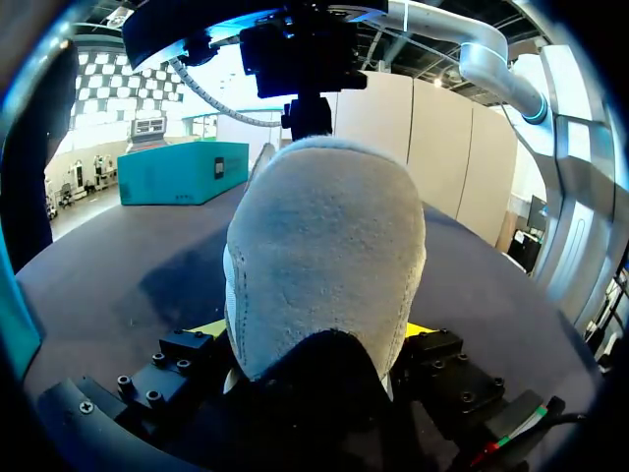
From the camera's viewpoint, the farther of pixel x=485, y=307 and pixel x=382, y=239 is pixel x=485, y=307.
From the viewpoint of this photo, pixel x=164, y=94 is 109 inches away.
Comparing pixel x=349, y=99 and pixel x=268, y=353, the smaller distance from the camera belongs to pixel x=268, y=353.
